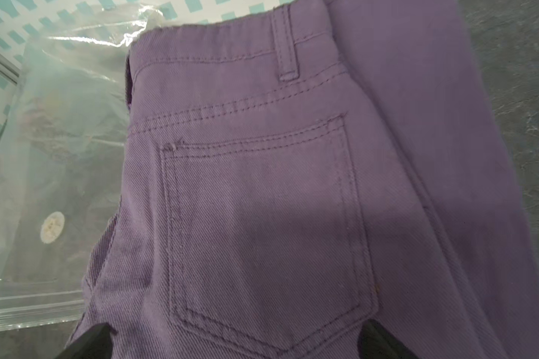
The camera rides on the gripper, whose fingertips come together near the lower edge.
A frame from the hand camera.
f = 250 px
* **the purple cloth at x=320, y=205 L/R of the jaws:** right
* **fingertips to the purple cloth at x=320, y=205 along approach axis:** 7.9 centimeters
